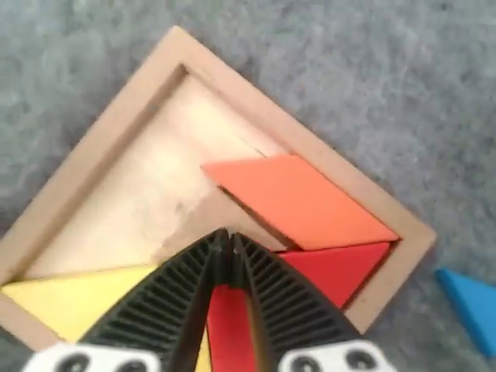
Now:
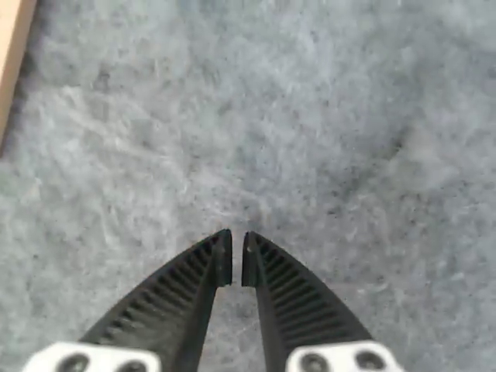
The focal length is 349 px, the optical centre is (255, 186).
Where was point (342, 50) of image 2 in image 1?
out of view
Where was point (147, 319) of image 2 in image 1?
on the gripper
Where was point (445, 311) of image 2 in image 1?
out of view
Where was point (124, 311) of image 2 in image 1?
on the gripper
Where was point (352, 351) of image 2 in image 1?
on the gripper
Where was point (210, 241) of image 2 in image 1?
on the gripper
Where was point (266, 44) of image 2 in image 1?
out of view
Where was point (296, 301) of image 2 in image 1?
on the gripper
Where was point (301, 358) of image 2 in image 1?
on the gripper
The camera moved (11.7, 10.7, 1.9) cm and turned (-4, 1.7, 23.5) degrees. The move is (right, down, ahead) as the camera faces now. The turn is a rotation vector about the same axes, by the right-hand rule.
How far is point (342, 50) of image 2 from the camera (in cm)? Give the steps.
Same point in image 1: out of view, so can't triangulate
Depth by eye: about 13.3 cm
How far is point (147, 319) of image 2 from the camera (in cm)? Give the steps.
Same point in image 1: it moves with the camera, so can't triangulate
Depth by eye: about 8.6 cm
